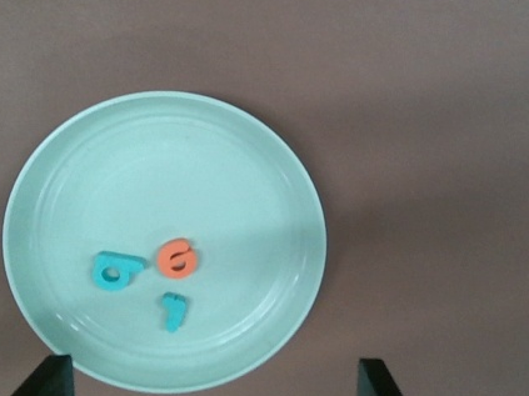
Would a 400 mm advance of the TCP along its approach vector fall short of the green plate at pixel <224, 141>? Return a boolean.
false
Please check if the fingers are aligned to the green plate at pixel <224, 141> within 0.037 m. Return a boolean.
false
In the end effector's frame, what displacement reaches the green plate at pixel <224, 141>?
left: 5 mm, up: 75 mm and forward: 152 mm
